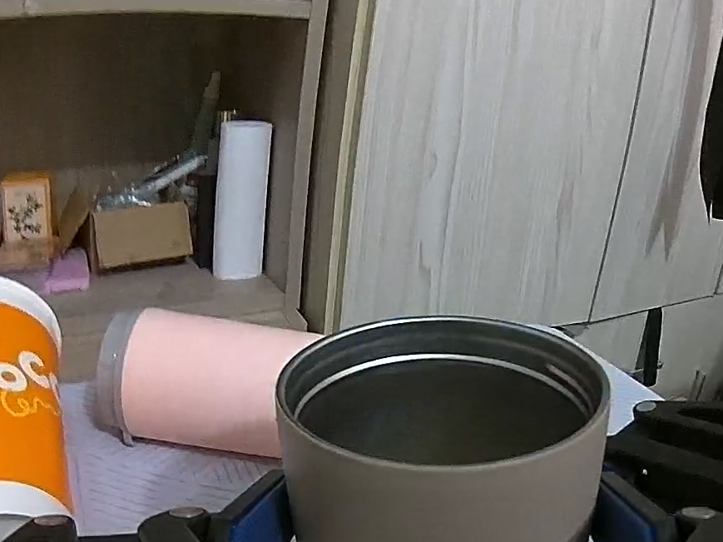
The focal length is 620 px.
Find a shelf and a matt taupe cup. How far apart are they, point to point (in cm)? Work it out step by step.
Shelf: pixel (81, 7), depth ~ 42.1 cm
Matt taupe cup: pixel (443, 480), depth ~ 9.6 cm
Difference across the image ~ 44.0 cm
Depth difference = 42.1 - 9.6 = 32.5 cm
Straight-line distance = sqrt(difference across the image**2 + depth difference**2) = sqrt(44.0**2 + 32.5**2) = 54.7 cm
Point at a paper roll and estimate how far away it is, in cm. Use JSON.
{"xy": [243, 201], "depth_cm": 65.3}
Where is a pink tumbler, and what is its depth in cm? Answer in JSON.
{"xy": [205, 389], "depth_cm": 25.8}
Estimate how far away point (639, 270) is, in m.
0.89
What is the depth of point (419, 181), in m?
0.62
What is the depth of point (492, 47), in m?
0.59
